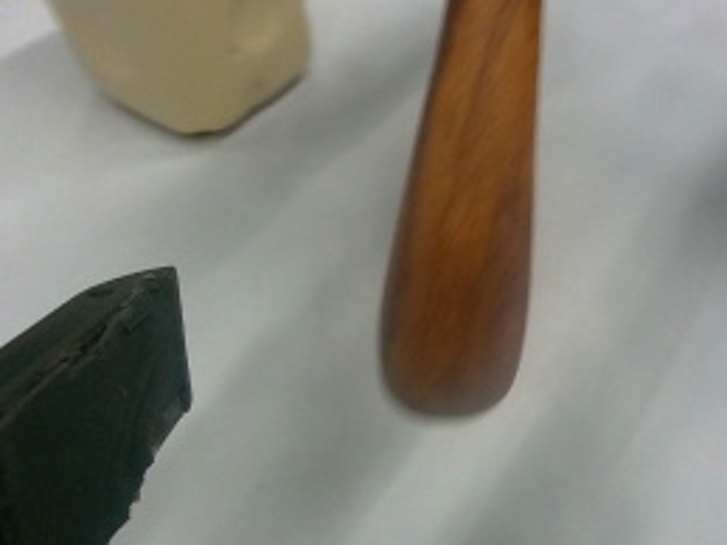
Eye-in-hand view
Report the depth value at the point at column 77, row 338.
72 millimetres
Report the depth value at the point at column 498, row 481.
179 millimetres
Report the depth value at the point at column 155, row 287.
86 millimetres
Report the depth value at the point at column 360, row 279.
227 millimetres
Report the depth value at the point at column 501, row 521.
173 millimetres
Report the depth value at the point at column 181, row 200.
255 millimetres
